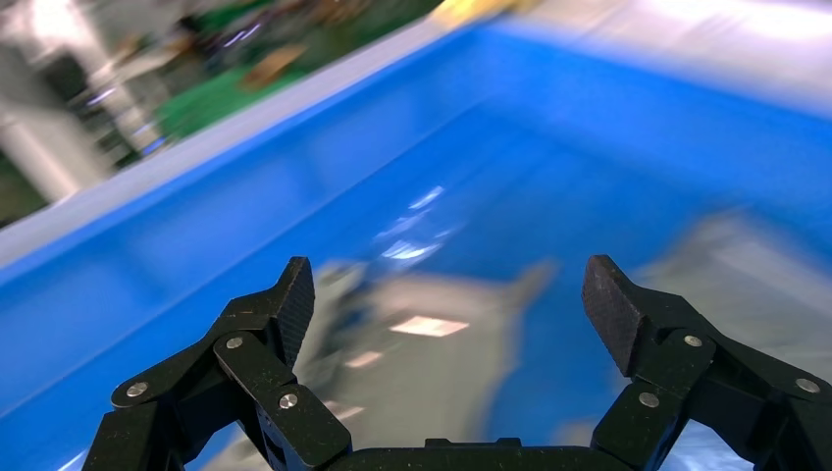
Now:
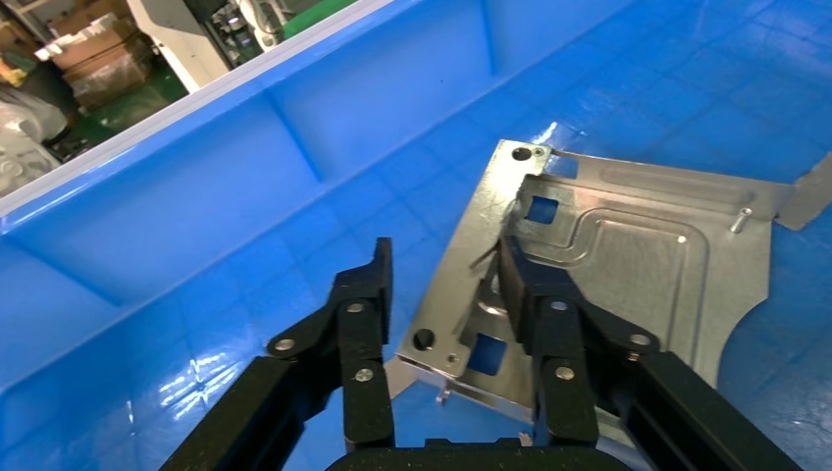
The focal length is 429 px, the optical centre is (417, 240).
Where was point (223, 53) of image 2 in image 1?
[88, 131]
